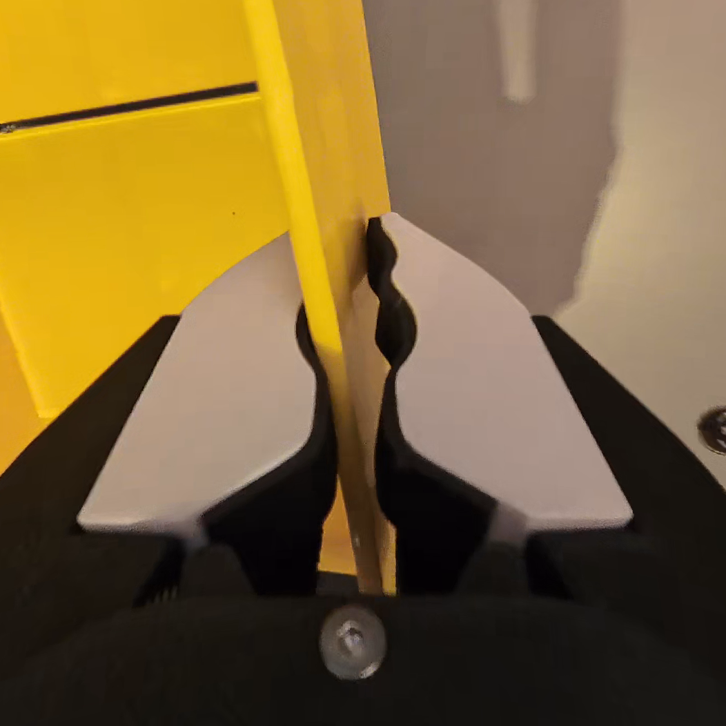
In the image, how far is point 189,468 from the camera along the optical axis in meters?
0.074

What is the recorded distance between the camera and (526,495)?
0.072 m

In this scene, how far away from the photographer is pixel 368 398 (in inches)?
4.94

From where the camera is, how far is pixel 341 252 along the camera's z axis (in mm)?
104

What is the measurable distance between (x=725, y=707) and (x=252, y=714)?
0.039 meters

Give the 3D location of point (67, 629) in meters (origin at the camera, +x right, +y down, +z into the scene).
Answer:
(-0.029, 0.025, 0.061)

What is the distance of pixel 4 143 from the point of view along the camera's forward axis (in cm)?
19.8

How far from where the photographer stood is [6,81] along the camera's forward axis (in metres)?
0.176

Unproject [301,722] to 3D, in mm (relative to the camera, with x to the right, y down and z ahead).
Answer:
(-5, 28, 52)

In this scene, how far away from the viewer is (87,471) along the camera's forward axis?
0.074 meters

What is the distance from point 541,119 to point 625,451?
1.082 feet

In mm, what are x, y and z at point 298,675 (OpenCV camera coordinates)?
(-6, 26, 54)

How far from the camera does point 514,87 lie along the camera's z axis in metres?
0.340

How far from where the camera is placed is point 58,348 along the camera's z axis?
23.1 centimetres

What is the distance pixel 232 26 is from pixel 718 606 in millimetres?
169
